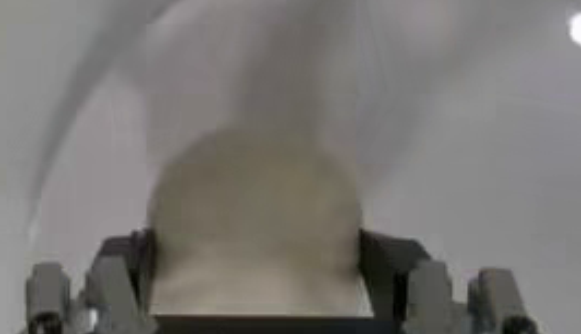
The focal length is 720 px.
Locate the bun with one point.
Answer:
(254, 204)

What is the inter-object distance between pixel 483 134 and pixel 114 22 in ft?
0.543

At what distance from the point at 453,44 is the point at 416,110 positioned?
3.2 centimetres

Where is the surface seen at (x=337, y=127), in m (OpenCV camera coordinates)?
(0.019, -0.017, 0.307)

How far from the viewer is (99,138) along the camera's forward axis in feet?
0.938

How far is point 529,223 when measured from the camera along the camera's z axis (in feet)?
1.060

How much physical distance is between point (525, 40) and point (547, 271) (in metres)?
0.100

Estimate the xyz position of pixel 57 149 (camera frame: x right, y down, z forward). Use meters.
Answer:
(-0.100, -0.007, 0.301)

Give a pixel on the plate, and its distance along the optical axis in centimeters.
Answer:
(566, 177), 32.1 centimeters

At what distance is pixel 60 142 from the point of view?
301mm

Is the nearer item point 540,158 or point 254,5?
point 254,5

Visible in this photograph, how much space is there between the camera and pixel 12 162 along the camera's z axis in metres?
0.300

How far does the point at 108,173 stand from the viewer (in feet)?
0.953

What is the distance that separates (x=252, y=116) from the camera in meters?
0.301

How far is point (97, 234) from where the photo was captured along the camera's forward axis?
11.62 inches

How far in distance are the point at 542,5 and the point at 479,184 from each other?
80 millimetres

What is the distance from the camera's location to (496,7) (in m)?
0.302
